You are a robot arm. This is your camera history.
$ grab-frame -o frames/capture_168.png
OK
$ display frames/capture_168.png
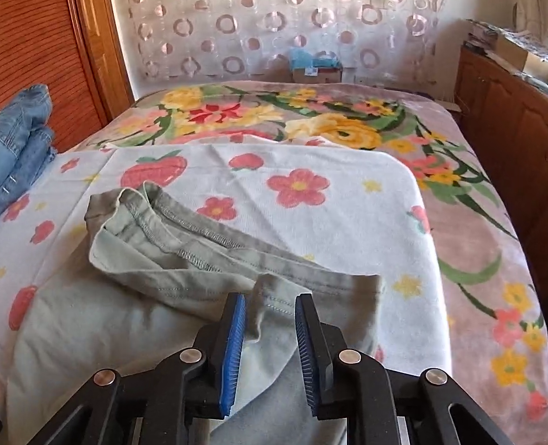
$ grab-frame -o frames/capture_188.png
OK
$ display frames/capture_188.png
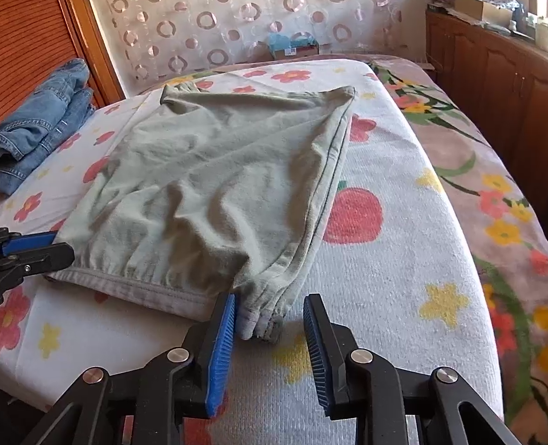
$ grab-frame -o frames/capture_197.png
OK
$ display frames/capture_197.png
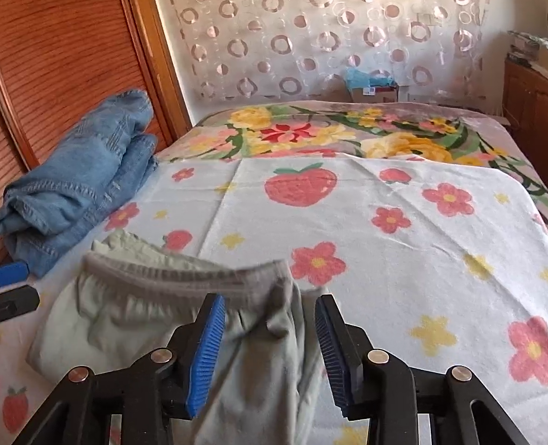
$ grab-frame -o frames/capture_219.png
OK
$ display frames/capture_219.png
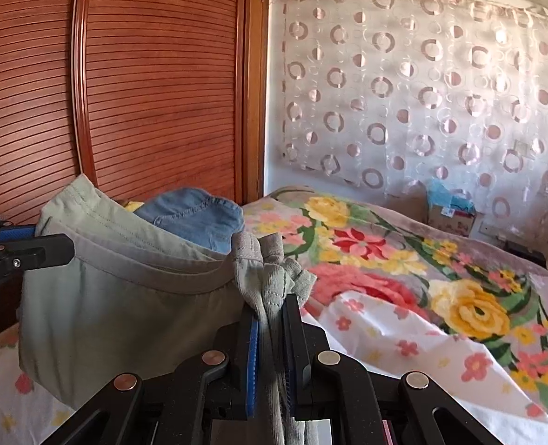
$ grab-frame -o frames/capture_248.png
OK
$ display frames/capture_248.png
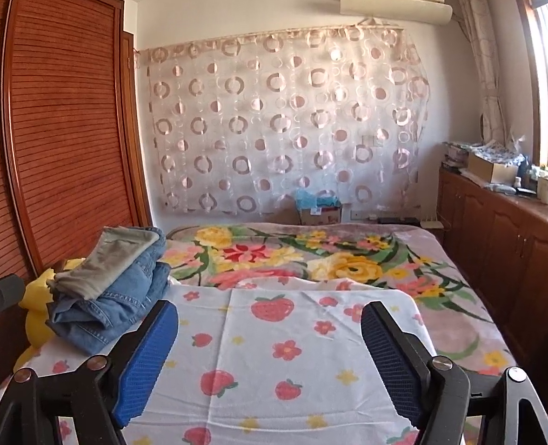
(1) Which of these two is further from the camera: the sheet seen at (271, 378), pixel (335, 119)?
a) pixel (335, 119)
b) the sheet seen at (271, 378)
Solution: a) pixel (335, 119)
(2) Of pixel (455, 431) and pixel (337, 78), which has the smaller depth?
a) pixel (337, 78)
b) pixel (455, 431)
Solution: b) pixel (455, 431)
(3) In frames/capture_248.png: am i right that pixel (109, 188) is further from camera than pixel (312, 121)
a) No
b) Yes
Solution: a) No
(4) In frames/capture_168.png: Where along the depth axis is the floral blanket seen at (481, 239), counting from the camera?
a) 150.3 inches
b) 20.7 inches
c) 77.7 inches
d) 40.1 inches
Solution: b) 20.7 inches
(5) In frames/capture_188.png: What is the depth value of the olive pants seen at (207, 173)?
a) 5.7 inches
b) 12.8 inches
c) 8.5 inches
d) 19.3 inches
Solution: c) 8.5 inches
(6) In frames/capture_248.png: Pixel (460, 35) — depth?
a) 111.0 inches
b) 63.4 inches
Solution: b) 63.4 inches
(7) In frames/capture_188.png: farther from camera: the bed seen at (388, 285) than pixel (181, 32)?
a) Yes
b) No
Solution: b) No
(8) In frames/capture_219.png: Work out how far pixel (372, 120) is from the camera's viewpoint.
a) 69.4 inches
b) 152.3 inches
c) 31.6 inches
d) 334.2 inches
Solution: a) 69.4 inches
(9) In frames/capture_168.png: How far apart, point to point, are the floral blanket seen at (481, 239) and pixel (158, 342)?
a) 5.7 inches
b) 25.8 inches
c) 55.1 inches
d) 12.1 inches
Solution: b) 25.8 inches
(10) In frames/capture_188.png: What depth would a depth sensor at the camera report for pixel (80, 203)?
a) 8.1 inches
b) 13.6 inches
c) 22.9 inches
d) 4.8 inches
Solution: a) 8.1 inches
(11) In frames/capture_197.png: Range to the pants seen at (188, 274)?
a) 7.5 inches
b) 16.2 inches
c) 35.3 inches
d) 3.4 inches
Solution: a) 7.5 inches
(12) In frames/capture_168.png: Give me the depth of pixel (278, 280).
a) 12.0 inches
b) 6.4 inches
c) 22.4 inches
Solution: b) 6.4 inches
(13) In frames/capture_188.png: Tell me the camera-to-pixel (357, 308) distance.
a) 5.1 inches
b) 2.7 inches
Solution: a) 5.1 inches
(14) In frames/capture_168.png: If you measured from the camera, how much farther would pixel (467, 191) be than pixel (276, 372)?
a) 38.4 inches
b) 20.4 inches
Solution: b) 20.4 inches
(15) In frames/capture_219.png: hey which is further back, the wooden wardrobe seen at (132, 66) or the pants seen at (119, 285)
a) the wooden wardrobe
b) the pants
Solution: a) the wooden wardrobe
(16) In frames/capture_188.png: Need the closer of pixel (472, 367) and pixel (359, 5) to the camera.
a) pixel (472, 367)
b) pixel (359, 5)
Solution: a) pixel (472, 367)
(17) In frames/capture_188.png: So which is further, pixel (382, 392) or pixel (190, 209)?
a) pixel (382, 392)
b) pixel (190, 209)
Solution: b) pixel (190, 209)
